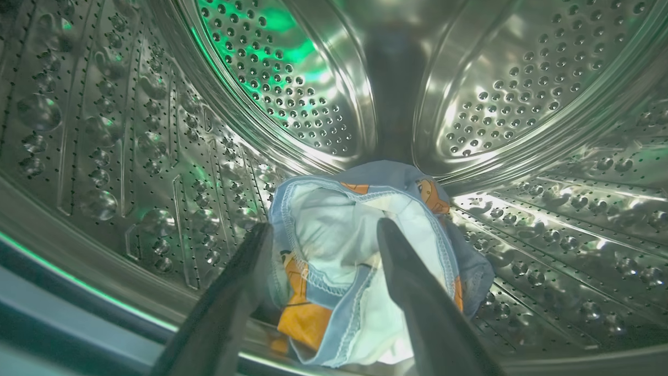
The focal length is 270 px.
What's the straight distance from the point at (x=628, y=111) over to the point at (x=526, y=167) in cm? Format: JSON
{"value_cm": 9.9}
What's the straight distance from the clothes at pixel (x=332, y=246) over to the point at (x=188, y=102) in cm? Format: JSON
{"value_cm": 25.0}
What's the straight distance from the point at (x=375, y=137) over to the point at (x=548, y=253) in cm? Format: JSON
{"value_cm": 22.2}
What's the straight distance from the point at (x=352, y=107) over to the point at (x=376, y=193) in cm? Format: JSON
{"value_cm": 19.2}
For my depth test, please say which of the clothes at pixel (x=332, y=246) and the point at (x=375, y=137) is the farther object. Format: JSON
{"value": "point at (x=375, y=137)"}
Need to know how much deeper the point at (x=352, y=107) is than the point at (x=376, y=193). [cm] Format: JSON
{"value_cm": 16.0}
